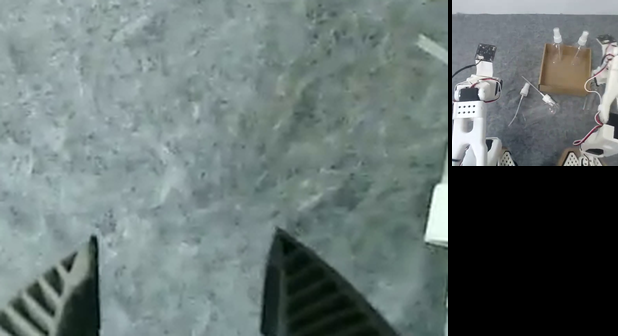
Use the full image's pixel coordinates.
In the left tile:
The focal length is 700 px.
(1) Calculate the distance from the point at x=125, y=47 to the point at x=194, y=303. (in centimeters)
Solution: about 7.8 centimeters
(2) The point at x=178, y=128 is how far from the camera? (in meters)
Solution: about 0.206 meters
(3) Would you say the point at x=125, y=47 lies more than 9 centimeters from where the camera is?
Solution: yes
